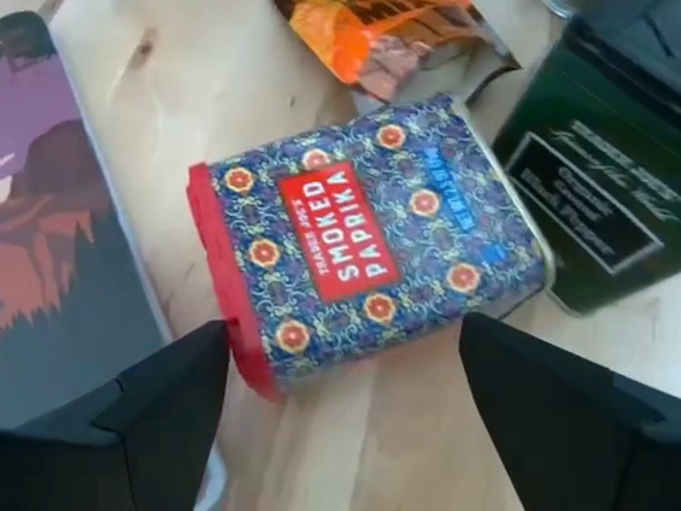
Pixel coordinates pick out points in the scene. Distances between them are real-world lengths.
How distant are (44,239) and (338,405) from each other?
4.53 inches

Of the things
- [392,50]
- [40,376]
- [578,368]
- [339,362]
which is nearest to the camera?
[578,368]

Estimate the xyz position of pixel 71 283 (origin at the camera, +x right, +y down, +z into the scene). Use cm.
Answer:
(-8.9, 0.9, 14.5)

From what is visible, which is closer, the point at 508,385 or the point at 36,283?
the point at 508,385

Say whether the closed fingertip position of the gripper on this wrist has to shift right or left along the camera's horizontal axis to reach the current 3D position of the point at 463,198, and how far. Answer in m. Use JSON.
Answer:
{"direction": "right", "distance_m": 0.031}

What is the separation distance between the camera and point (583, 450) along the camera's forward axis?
70 mm

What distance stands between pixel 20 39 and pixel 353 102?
146 mm

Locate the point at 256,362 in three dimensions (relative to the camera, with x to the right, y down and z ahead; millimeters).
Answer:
(-20, 25, 105)

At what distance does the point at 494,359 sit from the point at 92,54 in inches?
8.05

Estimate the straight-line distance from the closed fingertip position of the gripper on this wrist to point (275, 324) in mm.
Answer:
16

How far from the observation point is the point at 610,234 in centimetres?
12.6

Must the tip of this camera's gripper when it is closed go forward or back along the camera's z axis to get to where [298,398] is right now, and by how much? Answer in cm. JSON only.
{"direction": "forward", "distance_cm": 3.5}

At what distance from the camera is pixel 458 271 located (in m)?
0.117

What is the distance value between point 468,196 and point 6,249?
0.152 m

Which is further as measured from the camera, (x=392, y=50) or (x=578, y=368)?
(x=392, y=50)

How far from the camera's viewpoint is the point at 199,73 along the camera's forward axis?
0.193m

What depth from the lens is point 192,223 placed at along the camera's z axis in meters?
0.165

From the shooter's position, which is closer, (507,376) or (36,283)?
(507,376)

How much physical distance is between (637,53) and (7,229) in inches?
7.40

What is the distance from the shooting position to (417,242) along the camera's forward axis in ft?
0.391

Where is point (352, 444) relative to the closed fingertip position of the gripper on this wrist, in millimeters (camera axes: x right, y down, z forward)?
(3, 38, 31)

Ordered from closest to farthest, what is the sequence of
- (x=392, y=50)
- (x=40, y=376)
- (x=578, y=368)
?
(x=578, y=368) < (x=40, y=376) < (x=392, y=50)

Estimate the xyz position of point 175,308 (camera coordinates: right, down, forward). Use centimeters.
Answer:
(-5.7, 1.8, 15.3)

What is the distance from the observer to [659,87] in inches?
3.75

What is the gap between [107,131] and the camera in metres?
0.179

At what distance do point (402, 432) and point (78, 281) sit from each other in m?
0.115

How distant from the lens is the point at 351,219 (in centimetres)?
12.1
